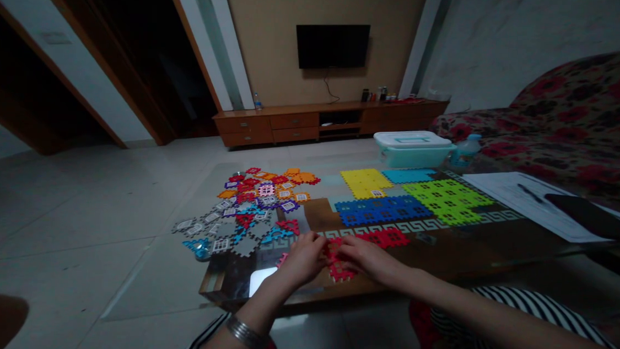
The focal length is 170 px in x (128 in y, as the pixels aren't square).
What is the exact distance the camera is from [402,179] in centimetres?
63.6

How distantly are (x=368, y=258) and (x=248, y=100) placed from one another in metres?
2.097

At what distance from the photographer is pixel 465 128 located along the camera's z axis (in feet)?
3.608

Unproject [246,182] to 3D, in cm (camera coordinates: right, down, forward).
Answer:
(-23.0, 3.8, 63.7)

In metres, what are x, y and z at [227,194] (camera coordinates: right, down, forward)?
(-0.276, 0.085, 0.588)

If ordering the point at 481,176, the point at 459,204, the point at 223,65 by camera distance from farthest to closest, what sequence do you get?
the point at 223,65 → the point at 481,176 → the point at 459,204

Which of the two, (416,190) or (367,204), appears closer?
(367,204)

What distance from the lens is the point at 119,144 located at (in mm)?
2196

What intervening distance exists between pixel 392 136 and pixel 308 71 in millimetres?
1645

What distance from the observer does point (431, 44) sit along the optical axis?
1.764 meters

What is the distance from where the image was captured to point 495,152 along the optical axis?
95.4cm

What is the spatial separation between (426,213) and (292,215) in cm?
60.6

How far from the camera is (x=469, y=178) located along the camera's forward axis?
0.647m

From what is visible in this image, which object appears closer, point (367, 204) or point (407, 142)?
point (367, 204)

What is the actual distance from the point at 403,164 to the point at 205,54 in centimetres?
203.8

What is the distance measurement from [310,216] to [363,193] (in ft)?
1.397

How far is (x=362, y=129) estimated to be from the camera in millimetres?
1992

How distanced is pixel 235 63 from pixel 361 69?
4.427 ft

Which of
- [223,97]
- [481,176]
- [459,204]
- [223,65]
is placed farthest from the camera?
[223,97]

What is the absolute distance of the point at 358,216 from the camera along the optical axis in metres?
0.481

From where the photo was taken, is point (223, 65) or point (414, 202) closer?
point (414, 202)

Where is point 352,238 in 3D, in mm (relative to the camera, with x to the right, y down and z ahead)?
(83, 168, 361)

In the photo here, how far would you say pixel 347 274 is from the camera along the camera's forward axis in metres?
0.352
